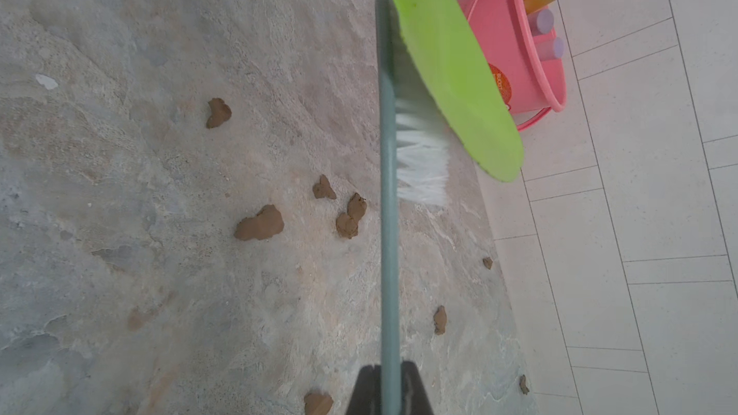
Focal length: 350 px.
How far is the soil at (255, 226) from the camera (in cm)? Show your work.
Real size: about 4.0 cm
Opposite edges: (235, 237), (281, 214)
Size in the image = sqrt((281 - 235)^2 + (237 - 214)^2) = 51 px
Distance from the camera = focal length * real size / size in the image = 350 * 4.0 / 51 = 27.5 cm
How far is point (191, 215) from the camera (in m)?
0.25
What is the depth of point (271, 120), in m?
0.32
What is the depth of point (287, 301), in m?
0.29
